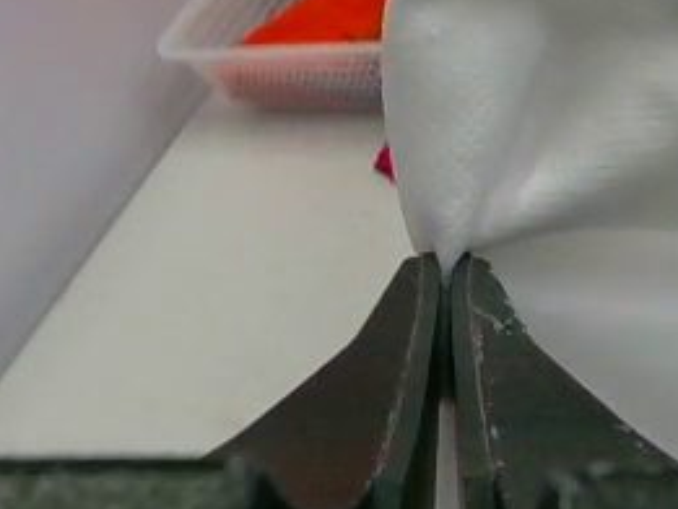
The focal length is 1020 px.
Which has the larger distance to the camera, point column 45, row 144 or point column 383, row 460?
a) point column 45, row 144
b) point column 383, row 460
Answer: a
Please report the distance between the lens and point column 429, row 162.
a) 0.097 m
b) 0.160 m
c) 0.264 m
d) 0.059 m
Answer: b
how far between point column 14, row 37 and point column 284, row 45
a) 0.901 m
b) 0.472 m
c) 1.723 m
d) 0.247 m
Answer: d
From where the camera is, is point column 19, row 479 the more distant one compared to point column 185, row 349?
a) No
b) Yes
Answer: a
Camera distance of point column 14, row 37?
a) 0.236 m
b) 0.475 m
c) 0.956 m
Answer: c
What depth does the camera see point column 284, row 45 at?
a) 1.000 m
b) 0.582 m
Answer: a
